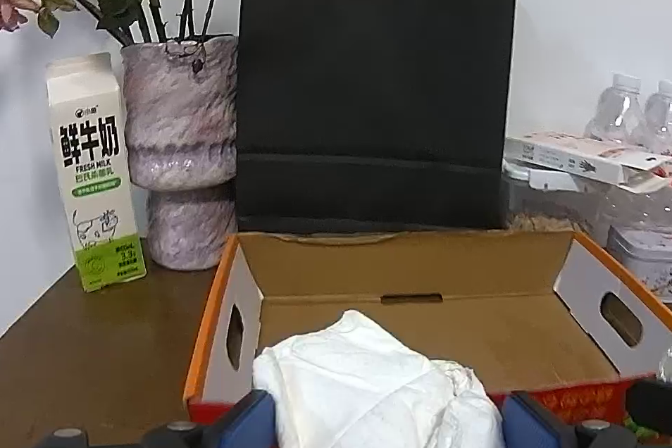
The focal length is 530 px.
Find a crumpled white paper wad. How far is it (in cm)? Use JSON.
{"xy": [394, 437], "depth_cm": 13.5}
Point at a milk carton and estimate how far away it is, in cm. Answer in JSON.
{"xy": [93, 176], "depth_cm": 44.0}
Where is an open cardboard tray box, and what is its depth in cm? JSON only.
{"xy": [534, 317], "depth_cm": 47.8}
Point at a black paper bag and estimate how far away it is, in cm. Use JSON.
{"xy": [375, 84], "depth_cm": 45.4}
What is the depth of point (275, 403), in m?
0.146
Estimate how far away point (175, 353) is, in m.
0.401
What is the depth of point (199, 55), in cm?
43.0
